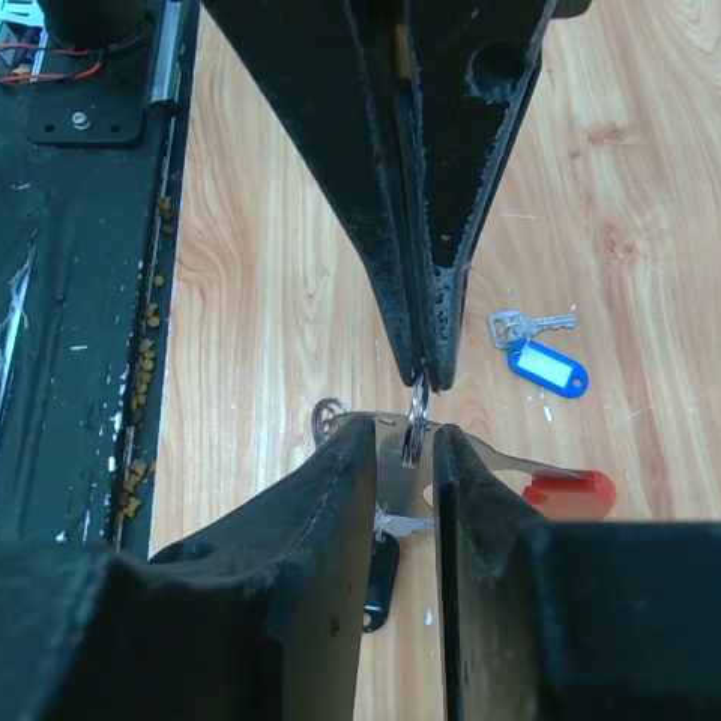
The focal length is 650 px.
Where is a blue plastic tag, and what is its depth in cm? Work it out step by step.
Position in the image: (535, 361)
Opposite edges: (508, 348), (586, 387)
Span in the image = sqrt((586 - 508)**2 + (387 - 348)**2) = 87 px
Physical span ~ 5.0 cm
Depth = focal length * physical span / span in the image = 650 * 5.0 / 87 = 37.4 cm
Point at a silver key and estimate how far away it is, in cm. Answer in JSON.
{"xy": [512, 326], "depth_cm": 37.9}
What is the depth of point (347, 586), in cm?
10.0
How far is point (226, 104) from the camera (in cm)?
43.2
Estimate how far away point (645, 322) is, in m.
0.388
